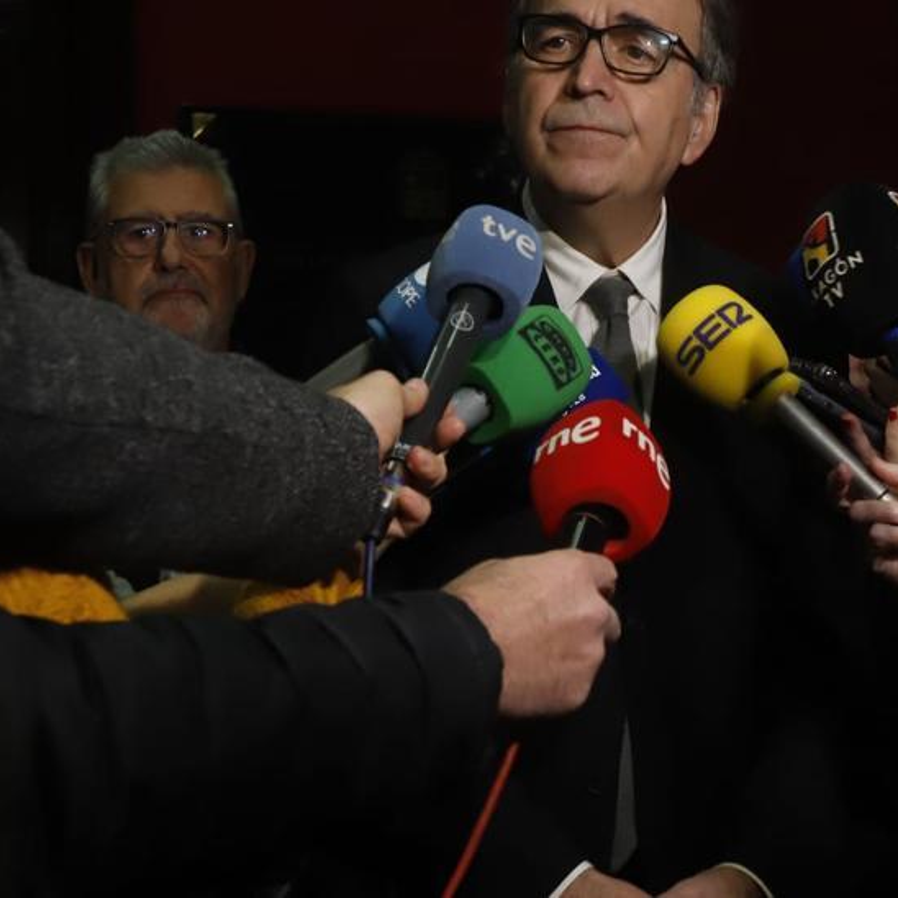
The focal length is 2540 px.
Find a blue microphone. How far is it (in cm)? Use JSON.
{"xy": [462, 320], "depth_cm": 158.7}
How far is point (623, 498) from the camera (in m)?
1.541
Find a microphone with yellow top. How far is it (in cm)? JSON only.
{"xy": [748, 372], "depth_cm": 178.9}
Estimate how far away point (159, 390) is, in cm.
131.0
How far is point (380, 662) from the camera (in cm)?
127.8
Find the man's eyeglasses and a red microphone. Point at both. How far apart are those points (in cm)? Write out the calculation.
Man's eyeglasses: pixel (610, 40), depth ≈ 199.8 cm
Red microphone: pixel (602, 480), depth ≈ 154.0 cm
Difference in the image plane ≈ 34.1 cm
Depth difference = 199.8 − 154.0 = 45.8 cm
Distance = √(difference in the image plane² + depth difference²) = √(34.1² + 45.8²) = 57.1 cm
